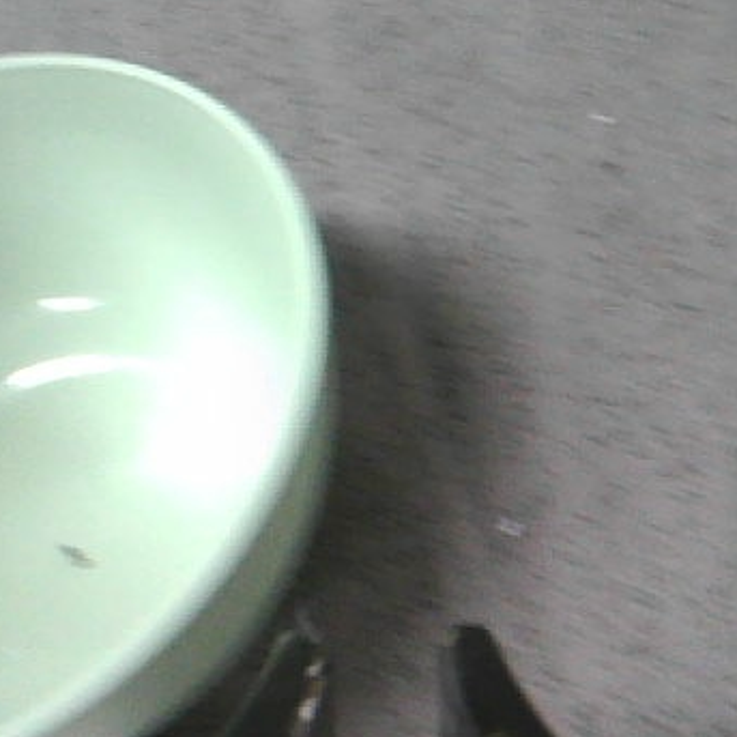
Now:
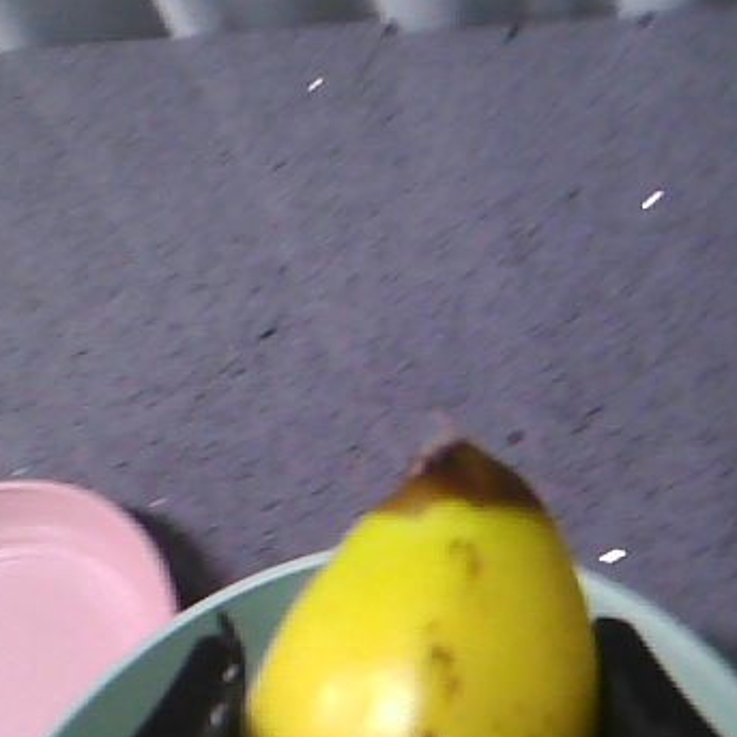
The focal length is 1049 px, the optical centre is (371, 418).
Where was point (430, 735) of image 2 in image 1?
moved
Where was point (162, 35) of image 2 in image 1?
out of view
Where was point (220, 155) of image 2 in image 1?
out of view
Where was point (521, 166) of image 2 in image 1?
out of view
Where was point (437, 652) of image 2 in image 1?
moved
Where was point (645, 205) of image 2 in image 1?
out of view
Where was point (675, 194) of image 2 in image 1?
out of view
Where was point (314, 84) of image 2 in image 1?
out of view
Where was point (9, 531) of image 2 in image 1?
out of view
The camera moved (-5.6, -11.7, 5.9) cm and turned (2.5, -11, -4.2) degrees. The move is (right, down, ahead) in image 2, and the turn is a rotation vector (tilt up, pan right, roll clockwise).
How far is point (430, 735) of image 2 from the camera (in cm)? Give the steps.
Match in image 1: it moved, so can't triangulate
Depth ≈ 8.1 cm
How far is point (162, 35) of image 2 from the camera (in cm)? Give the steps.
Match in image 1: out of view, so can't triangulate
Depth ≈ 64.4 cm
